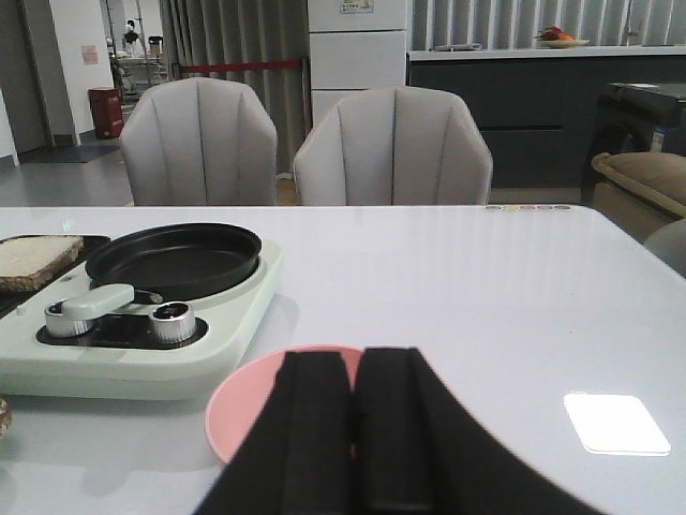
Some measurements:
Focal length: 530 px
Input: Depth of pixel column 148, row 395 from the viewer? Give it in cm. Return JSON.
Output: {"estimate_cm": 38.7}
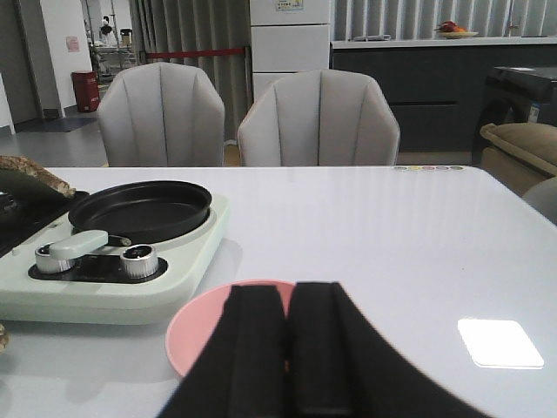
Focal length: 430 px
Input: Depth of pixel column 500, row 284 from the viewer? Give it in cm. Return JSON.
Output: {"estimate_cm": 48.1}
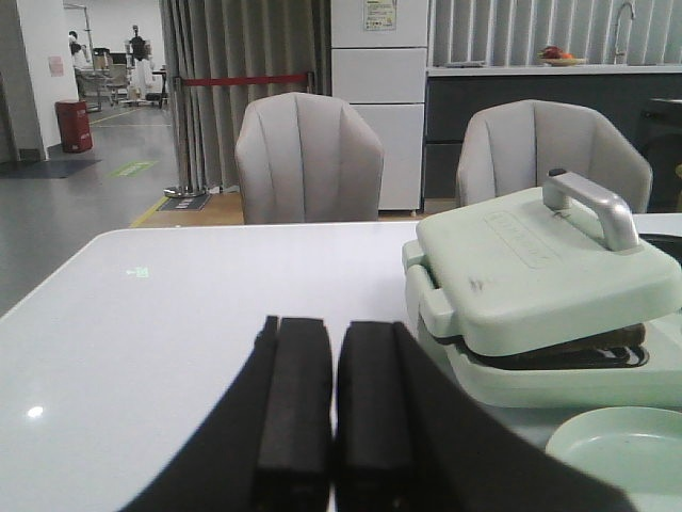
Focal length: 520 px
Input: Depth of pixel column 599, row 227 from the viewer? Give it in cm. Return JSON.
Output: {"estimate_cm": 46.0}
